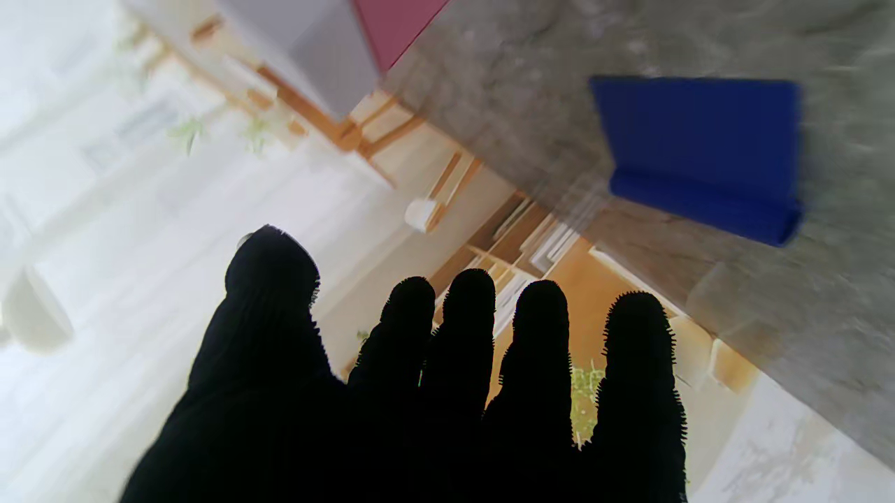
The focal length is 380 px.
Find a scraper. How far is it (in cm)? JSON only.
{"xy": [698, 151], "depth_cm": 22.0}
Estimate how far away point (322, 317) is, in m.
0.478
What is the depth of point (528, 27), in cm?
24.8
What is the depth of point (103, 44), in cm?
66.1
